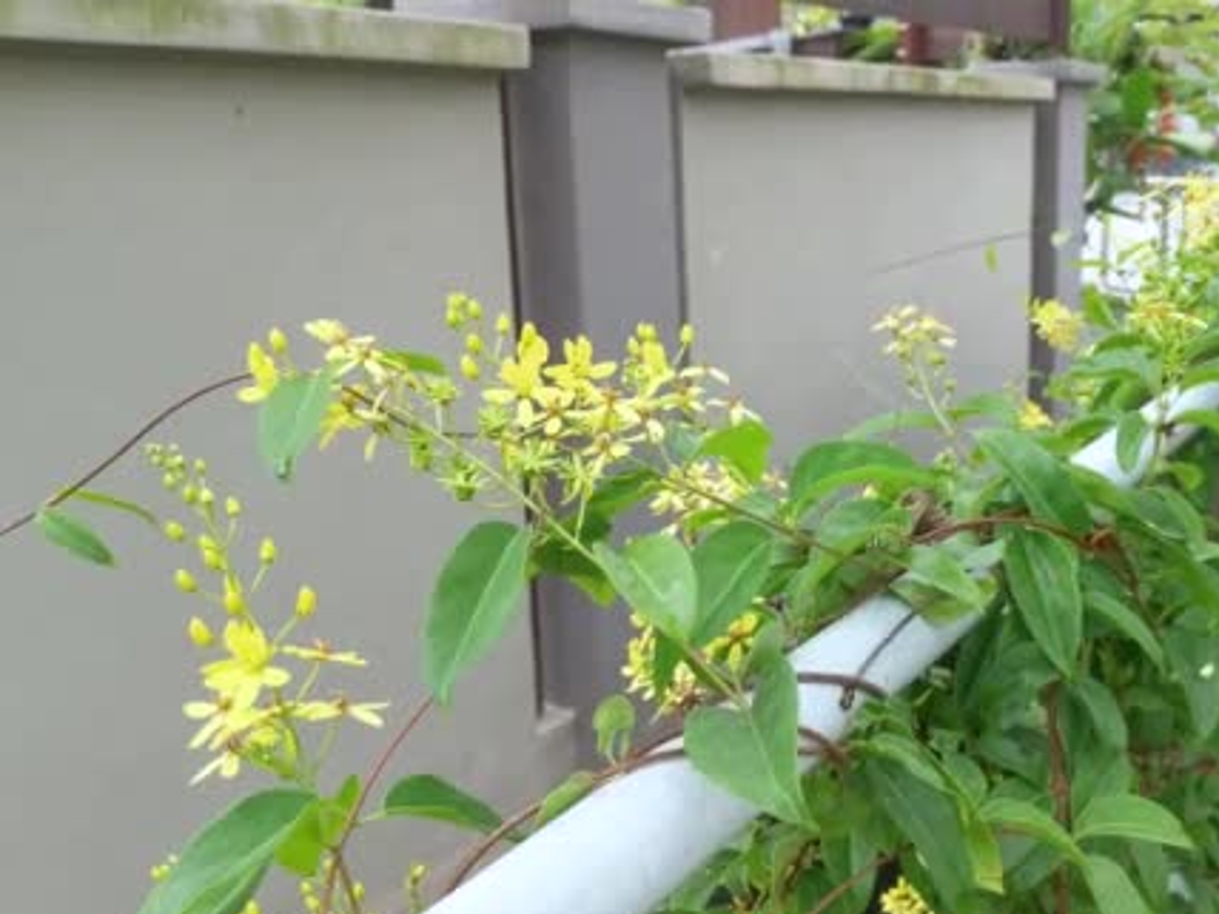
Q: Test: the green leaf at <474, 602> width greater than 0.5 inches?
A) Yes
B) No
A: A)
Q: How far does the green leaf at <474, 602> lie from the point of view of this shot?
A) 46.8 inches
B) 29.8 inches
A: B)
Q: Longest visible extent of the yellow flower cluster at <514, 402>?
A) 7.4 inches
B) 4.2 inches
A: A)
